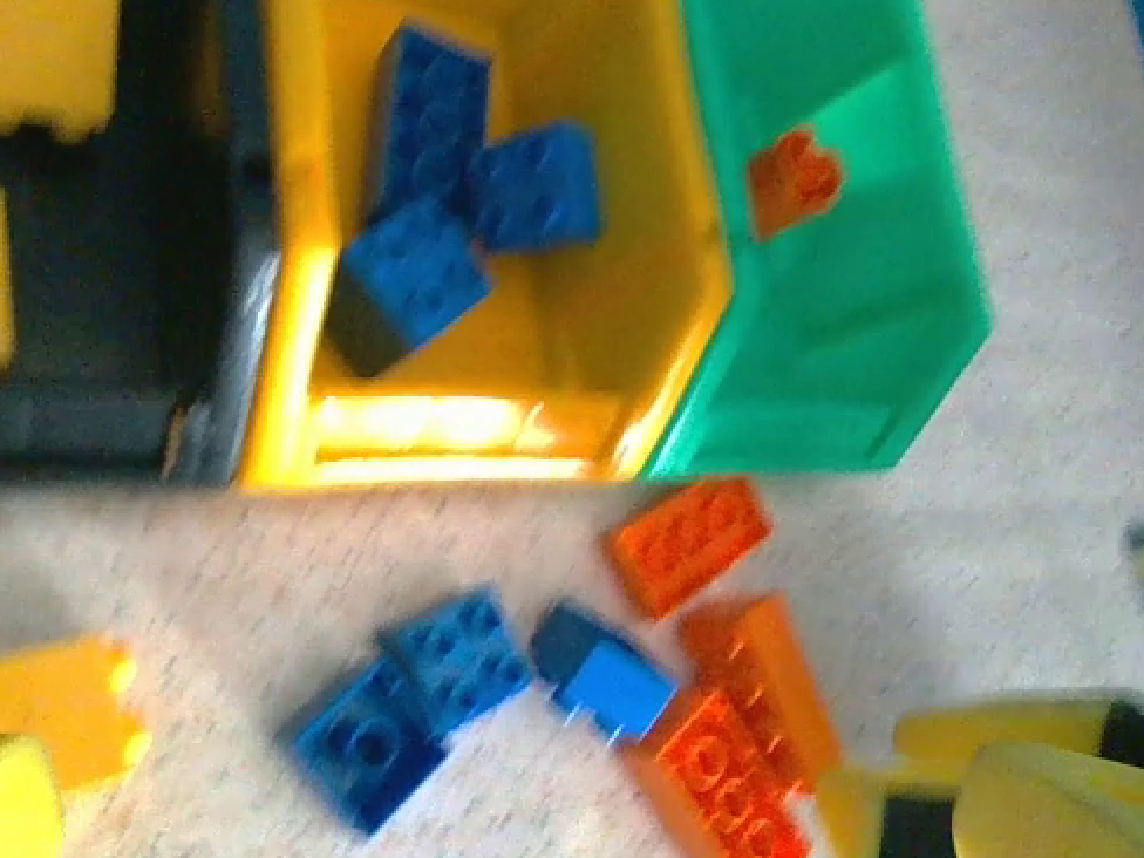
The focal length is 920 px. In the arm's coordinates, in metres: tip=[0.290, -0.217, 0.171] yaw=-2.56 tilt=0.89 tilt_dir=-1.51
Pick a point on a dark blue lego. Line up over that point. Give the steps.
Dark blue lego: at (411, 277)
Where the gripper would land: (169, 734)
Gap right in the image: about 0.041 m
Gap up in the image: about 0.115 m
Image right, in the arm's axes = (cos(yaw), sin(yaw)) = (cos(-2.56), sin(-2.56)) = (-0.836, -0.549)
Image up, in the arm's axes = (-sin(yaw), cos(yaw)) = (0.549, -0.836)
Move = gap right * image right + gap up * image up = 0.041 * (-0.836, -0.549) + 0.115 * (0.549, -0.836) = (0.029, -0.119) m
Target = tip + move = (0.290, -0.217) + (0.029, -0.119) = (0.319, -0.336) m
Length of the move = sqrt(0.029^2 + (-0.119)^2) = 0.122 m
Lined up already (within 0.02 m)? 0.122 >= 0.02, so no
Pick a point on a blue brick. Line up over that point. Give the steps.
Blue brick: at (535, 195)
Where the gripper would land: (169, 734)
Gap right in the image: about 0.073 m
Gap up in the image: about 0.144 m
Image right, in the arm's axes = (cos(yaw), sin(yaw)) = (cos(-2.56), sin(-2.56)) = (-0.836, -0.549)
Image up, in the arm's axes = (-sin(yaw), cos(yaw)) = (0.549, -0.836)
Move = gap right * image right + gap up * image up = 0.073 * (-0.836, -0.549) + 0.144 * (0.549, -0.836) = (0.018, -0.160) m
Target = tip + move = (0.290, -0.217) + (0.018, -0.160) = (0.308, -0.377) m
Length of the move = sqrt(0.018^2 + (-0.160)^2) = 0.161 m
Lined up already (within 0.02 m)? 0.161 >= 0.02, so no
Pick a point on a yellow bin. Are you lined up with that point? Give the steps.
Yellow bin: at (582, 334)
Where the gripper would land: (169, 734)
Gap right in the image: about 0.107 m
Gap up in the image: about 0.120 m
Image right, in the arm's axes = (cos(yaw), sin(yaw)) = (cos(-2.56), sin(-2.56)) = (-0.836, -0.549)
Image up, in the arm's axes = (-sin(yaw), cos(yaw)) = (0.549, -0.836)
Move = gap right * image right + gap up * image up = 0.107 * (-0.836, -0.549) + 0.120 * (0.549, -0.836) = (-0.024, -0.159) m
Target = tip + move = (0.290, -0.217) + (-0.024, -0.159) = (0.266, -0.376) m
Length of the move = sqrt((-0.024)^2 + (-0.159)^2) = 0.161 m
Lined up (within 0.02 m)? 0.161 >= 0.02, so no
